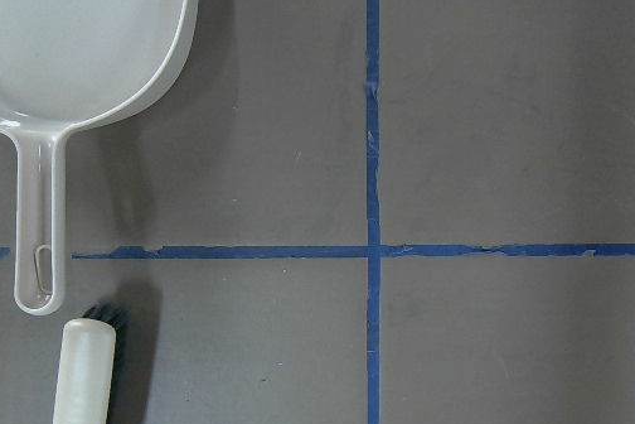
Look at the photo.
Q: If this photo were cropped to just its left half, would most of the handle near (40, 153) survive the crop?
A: yes
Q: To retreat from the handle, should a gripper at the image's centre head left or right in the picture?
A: right
